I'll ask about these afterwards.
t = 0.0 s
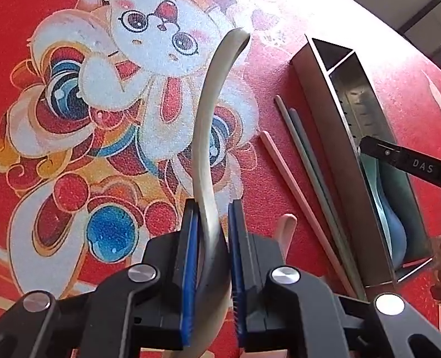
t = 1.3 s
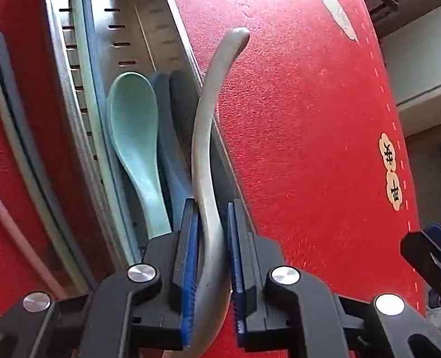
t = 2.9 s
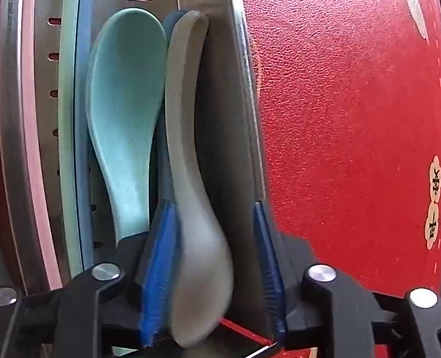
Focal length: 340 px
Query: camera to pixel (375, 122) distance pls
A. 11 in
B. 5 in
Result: A.
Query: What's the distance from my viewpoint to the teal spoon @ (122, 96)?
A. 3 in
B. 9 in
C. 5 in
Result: C.
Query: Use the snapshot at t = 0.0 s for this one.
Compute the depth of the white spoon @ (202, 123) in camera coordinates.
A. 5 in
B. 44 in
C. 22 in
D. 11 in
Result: A.
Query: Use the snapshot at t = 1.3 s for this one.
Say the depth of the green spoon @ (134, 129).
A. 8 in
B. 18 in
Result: A.
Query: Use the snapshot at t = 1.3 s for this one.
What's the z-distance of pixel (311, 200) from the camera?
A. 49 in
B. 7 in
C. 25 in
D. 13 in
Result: D.
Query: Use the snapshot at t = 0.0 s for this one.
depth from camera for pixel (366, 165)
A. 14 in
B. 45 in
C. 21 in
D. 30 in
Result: A.
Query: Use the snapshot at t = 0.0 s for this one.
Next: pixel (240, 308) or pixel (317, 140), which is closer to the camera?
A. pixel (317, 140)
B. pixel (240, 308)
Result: B.
